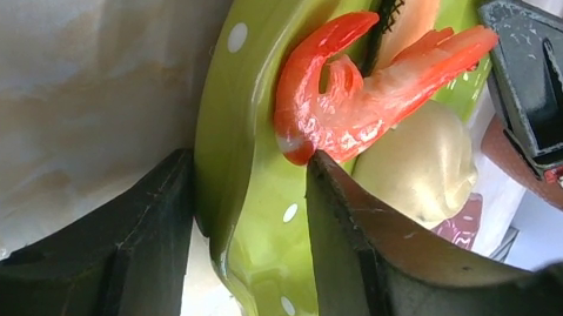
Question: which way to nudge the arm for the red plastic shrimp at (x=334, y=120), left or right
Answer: right

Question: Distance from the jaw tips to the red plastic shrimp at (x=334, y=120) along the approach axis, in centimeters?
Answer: about 0.6 cm

